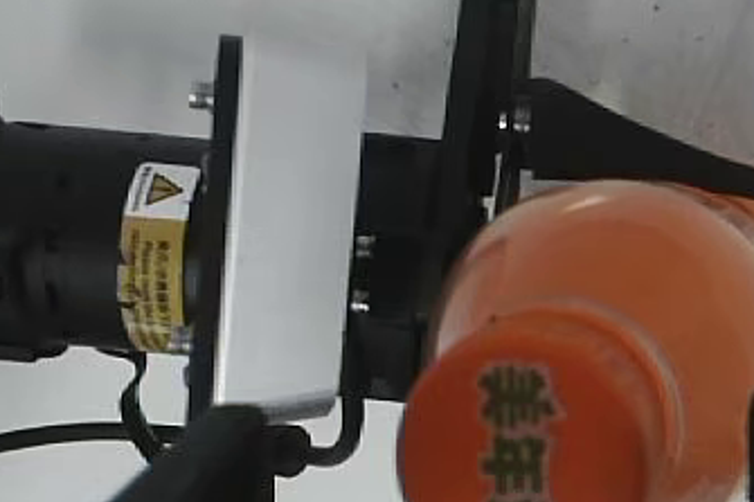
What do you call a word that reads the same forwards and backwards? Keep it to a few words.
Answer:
A palindrome
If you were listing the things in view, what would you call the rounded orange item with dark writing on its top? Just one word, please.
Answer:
Bottle
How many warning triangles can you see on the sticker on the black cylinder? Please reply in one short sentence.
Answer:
There is one warning triangle on the sticker.
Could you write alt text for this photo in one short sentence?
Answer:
An orange bottle with a printed cap sits beside black and white machine parts.
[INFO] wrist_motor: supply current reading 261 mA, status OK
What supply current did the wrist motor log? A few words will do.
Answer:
261 mA
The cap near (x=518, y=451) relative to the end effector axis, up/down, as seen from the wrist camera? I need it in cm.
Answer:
In the end effector's frame, the cap near (x=518, y=451)'s up/down displacement from the approach line is 0.4 cm up.
